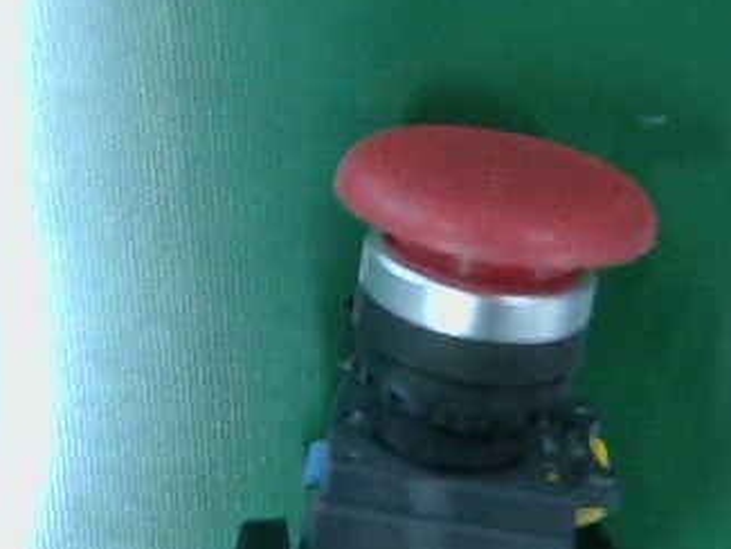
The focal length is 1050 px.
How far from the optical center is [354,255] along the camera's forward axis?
0.15m

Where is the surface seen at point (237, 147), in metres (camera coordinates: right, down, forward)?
(-0.019, -0.018, 0.150)

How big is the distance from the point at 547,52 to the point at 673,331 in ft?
0.15

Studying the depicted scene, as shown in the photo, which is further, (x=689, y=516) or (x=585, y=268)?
(x=689, y=516)

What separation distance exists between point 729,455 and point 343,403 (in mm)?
60

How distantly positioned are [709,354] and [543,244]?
4.3 centimetres

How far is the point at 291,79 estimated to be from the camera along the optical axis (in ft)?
0.48

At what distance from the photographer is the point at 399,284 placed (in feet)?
0.43

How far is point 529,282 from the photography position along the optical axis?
13.1 centimetres

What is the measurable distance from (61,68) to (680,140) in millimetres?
88

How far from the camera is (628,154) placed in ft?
0.48

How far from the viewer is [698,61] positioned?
0.465ft

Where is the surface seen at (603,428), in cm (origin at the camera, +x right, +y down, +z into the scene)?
(3.5, 2.3, 15.9)

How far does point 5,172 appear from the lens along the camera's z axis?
0.506ft

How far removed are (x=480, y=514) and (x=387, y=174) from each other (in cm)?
4.5

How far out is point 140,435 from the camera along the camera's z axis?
0.541 ft

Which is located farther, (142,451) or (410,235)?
(142,451)

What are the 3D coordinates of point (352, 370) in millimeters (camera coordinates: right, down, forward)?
(-2, 13, 144)

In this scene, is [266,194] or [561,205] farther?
[266,194]

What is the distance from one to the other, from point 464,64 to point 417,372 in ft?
0.14

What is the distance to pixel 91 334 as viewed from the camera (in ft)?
0.53
